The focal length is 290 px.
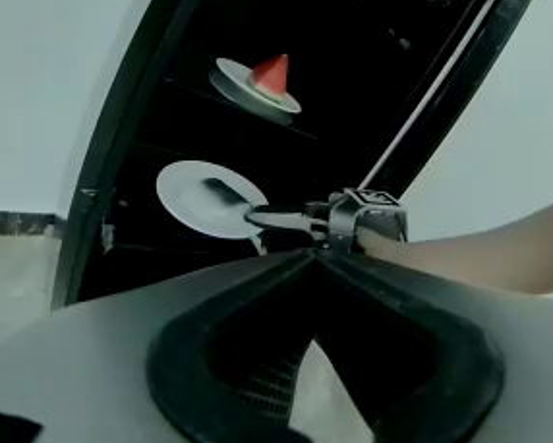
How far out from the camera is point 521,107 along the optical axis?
443 millimetres

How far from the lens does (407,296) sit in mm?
75

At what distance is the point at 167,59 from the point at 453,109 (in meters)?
0.38

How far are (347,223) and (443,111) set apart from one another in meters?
0.23

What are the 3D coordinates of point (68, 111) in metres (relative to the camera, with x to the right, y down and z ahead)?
(-0.426, -0.188, 0.502)

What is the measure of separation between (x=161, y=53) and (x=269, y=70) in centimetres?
20.6

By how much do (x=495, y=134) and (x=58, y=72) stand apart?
2.839 feet

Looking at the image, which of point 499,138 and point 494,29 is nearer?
point 494,29

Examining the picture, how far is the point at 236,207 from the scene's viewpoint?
394 mm

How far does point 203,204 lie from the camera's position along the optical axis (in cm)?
38.4

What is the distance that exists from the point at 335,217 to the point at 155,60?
23.6 centimetres

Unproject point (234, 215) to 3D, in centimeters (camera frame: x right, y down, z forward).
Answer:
(-5.4, -0.7, 39.0)

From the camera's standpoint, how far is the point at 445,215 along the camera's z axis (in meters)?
0.57

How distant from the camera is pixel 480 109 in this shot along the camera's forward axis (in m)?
0.46

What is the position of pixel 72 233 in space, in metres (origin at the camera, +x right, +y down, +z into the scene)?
(-0.222, 0.026, 0.303)

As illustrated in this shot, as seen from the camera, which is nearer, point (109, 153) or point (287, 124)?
point (109, 153)

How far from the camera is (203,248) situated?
67.7cm

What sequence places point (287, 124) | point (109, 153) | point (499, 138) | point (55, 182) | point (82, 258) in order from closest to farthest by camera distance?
point (109, 153) → point (82, 258) → point (287, 124) → point (499, 138) → point (55, 182)

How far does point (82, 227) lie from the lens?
29.8cm

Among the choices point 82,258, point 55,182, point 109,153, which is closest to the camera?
point 109,153

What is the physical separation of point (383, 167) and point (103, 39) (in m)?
0.55

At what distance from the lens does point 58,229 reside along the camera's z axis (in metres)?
0.70

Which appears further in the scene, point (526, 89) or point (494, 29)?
point (526, 89)
